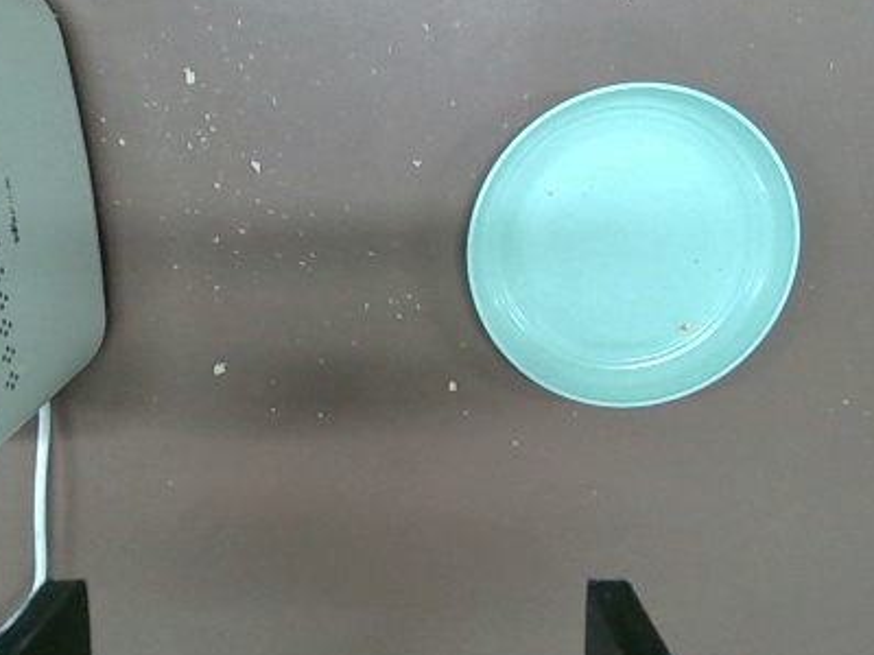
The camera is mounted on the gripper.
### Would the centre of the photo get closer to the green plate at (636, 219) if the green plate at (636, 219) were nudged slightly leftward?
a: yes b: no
a

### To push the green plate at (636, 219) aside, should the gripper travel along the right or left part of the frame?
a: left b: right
b

